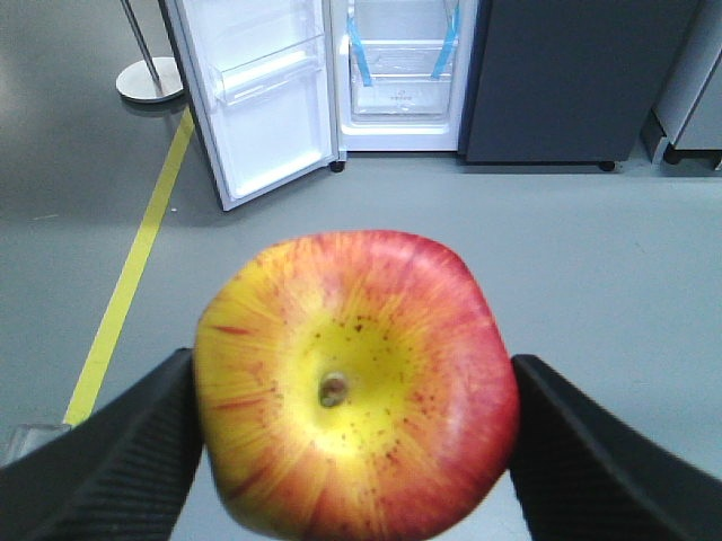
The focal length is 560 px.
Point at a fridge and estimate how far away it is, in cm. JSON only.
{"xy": [297, 83], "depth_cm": 140.3}
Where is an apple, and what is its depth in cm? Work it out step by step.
Location: (357, 383)
Endpoints: (196, 385), (516, 385)
Size in pixels = 516 - 196 = 320 px
Real size ≈ 6.0 cm
Depth = focal length × real size / size in pixels = 560 × 6.0 / 320 = 10.5 cm
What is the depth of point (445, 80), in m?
1.593
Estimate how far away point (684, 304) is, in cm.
135.3
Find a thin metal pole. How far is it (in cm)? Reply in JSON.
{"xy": [151, 67], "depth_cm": 199.4}
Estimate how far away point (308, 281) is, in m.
0.106
